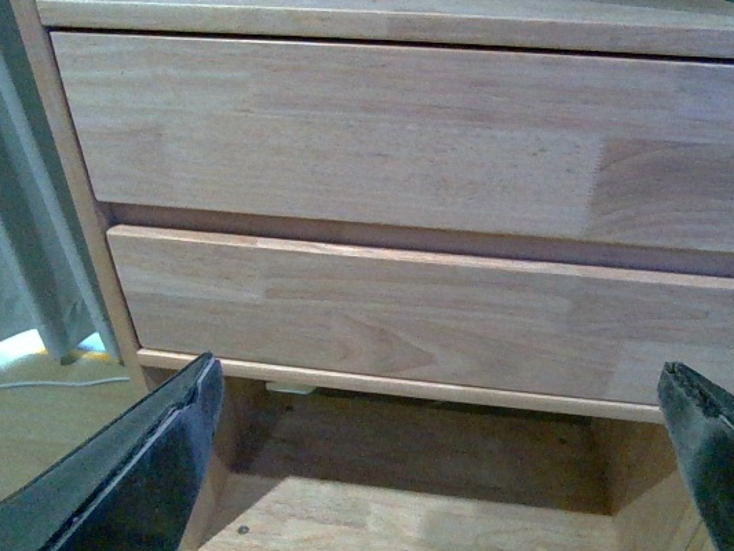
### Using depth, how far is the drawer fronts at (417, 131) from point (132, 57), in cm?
19.7 cm.

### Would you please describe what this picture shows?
The picture shows a light wooden cabinet with two handleless drawers above an open compartment, with a greyish curtain to the left and two dark gripper fingers at the lower edges.

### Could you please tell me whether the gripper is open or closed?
It is open.

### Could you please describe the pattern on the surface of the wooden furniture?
The pale wood has visible grain and looks as if it is made of joined pieces in slightly different shades.

